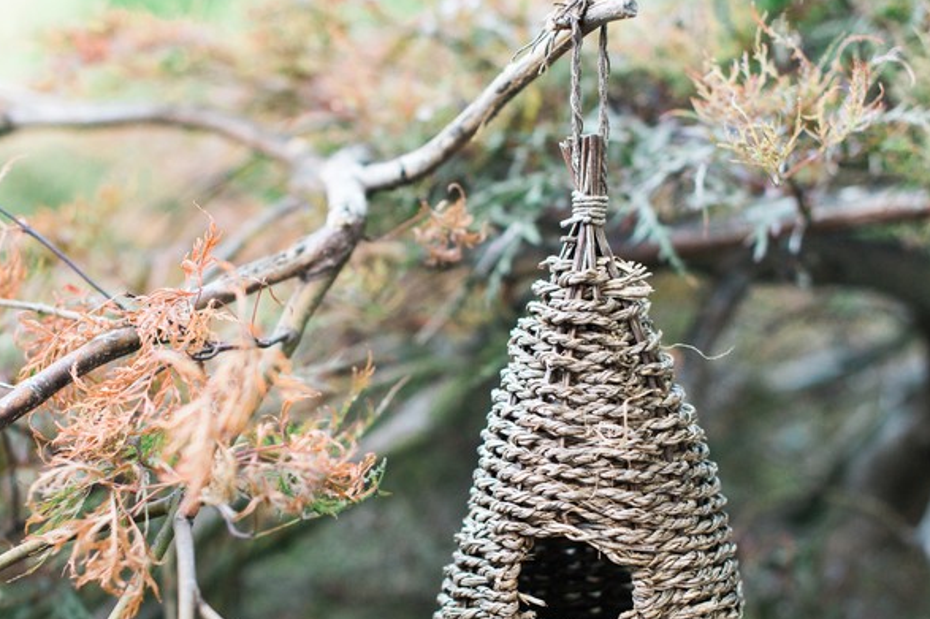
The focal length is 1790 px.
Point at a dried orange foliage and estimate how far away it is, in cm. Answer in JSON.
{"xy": [176, 429], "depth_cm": 64.7}
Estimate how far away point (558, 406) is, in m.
0.72
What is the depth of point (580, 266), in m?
0.71
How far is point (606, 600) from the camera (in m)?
0.88
